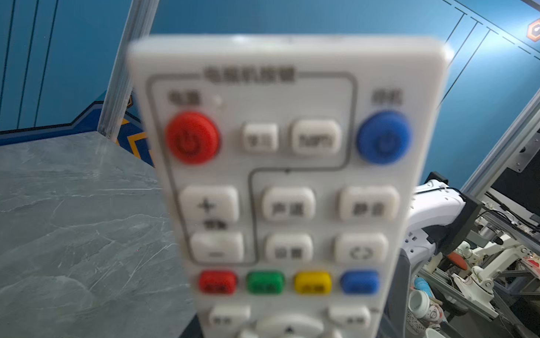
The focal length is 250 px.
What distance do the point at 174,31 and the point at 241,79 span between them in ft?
2.720

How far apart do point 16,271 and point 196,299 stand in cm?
51.3

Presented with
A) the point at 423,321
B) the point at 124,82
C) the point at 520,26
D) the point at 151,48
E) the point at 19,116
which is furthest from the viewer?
the point at 124,82

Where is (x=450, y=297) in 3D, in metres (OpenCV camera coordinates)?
(0.805, 0.532, 1.053)

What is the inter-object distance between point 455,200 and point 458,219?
51 mm

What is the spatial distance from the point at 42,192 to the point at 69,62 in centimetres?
31.1

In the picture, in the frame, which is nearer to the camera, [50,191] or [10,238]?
[10,238]

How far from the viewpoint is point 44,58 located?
59.8cm

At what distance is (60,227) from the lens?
495mm

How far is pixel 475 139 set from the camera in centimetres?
60.8

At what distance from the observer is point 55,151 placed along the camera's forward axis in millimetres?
651

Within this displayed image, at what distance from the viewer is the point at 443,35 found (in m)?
0.570

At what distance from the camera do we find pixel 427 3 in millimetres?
562

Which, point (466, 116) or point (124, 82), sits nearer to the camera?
point (466, 116)

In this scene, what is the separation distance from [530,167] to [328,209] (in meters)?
0.952

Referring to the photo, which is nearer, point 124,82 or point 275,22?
point 275,22

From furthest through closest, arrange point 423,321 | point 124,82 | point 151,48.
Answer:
point 124,82 > point 423,321 > point 151,48

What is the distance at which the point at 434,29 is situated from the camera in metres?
0.572

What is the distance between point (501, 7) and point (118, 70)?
1.017 metres

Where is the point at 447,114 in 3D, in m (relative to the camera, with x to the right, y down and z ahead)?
(0.464, -0.133, 0.609)

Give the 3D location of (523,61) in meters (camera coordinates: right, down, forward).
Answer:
(0.608, -0.239, 0.542)

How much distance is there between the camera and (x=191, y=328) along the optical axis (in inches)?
2.68

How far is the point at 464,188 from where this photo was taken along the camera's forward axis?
63.8cm
